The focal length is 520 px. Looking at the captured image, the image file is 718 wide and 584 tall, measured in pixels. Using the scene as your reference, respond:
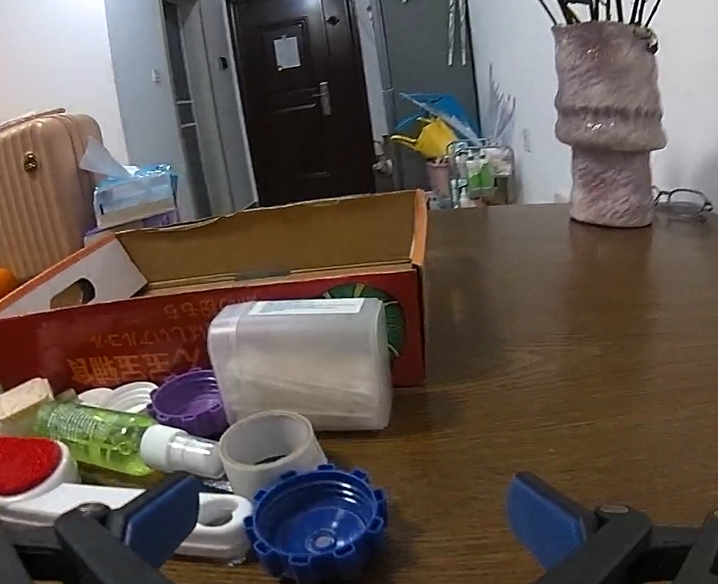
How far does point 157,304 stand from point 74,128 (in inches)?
20.09

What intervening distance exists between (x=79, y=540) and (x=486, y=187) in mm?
2061

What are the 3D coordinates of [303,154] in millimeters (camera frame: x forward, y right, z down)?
(4824, -522, -1302)

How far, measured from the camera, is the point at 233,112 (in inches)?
179.14

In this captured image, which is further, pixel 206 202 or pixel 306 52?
pixel 306 52

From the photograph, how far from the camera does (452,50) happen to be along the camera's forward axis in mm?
2834

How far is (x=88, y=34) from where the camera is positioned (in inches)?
95.79

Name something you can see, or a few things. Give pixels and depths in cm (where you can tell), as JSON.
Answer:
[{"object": "purple lid", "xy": [190, 400], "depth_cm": 27.9}, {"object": "translucent white container", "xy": [305, 361], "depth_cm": 23.8}, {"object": "tape roll", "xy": [270, 452]}, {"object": "blue cap", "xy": [316, 526], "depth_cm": 18.4}, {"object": "green pump bottle", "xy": [102, 431], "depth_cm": 23.7}, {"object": "empty red cardboard box", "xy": [130, 340], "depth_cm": 30.1}]

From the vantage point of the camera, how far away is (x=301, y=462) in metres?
0.208

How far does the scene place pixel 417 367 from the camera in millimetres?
285

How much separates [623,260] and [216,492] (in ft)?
1.361

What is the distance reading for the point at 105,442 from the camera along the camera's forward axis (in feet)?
0.763

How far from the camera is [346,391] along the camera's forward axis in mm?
240

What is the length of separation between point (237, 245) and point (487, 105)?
237.9cm

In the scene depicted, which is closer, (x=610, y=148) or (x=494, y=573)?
(x=494, y=573)

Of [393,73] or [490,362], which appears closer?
[490,362]

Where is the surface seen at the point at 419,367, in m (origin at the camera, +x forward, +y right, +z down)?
(0.285, 0.033, 0.041)

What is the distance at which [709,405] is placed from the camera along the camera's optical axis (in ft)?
0.760
